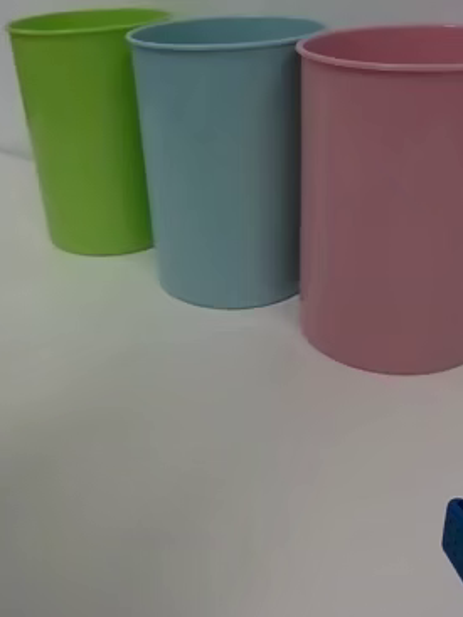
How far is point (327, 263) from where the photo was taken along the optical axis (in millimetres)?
491

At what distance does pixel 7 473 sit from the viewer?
41.5 centimetres

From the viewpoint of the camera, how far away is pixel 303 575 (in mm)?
346

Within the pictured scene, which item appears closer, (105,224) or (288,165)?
(288,165)

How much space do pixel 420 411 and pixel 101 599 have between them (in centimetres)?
25.0

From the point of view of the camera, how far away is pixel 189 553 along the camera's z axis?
359 mm

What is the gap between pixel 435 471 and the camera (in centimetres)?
41.3

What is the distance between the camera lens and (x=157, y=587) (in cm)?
34.0

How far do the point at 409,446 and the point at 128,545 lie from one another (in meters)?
0.192

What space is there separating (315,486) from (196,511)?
0.246 ft

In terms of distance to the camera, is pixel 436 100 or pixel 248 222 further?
pixel 248 222

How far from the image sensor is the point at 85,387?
49.5 centimetres

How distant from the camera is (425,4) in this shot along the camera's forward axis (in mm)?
538

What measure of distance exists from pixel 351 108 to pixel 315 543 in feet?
0.857

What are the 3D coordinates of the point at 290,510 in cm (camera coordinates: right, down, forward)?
(3.4, 11.9, 38.7)

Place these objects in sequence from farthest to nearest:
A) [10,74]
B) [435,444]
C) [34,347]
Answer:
[10,74]
[34,347]
[435,444]

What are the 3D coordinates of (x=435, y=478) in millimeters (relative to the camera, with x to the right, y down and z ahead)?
(125, 105, 408)

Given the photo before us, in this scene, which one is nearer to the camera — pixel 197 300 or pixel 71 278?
pixel 197 300

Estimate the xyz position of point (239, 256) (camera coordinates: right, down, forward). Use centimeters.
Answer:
(0.7, -4.4, 56.6)

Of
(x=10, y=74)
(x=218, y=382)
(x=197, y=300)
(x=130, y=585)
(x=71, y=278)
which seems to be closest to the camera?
(x=130, y=585)

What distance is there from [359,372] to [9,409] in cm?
26.2

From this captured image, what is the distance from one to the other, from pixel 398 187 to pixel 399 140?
0.100 feet

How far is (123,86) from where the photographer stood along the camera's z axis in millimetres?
613
